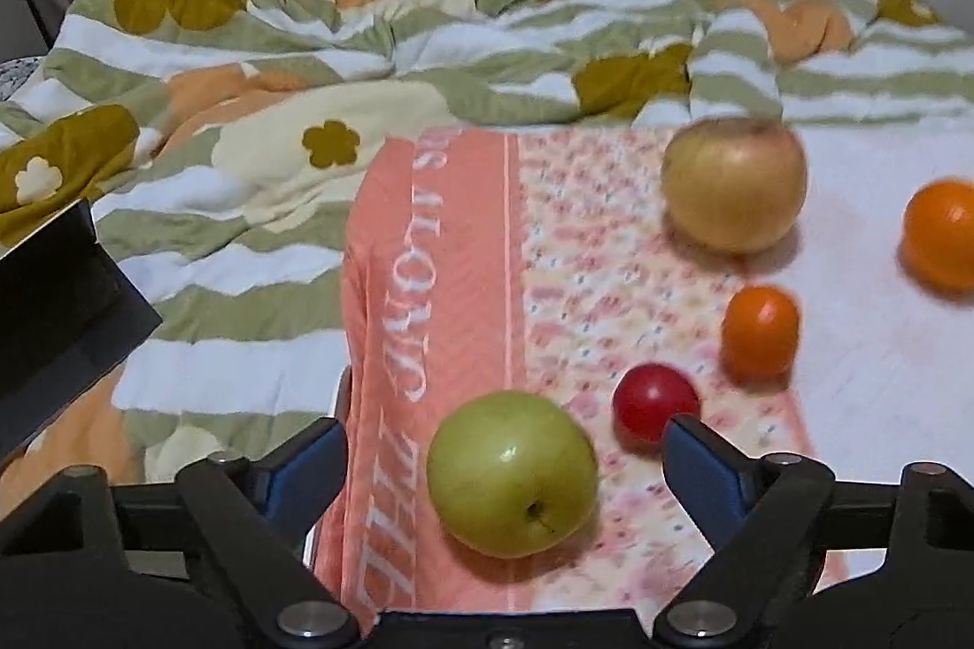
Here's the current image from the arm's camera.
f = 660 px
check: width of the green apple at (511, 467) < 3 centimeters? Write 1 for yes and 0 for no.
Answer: 0
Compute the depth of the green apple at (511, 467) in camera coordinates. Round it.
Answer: 0.19 meters.
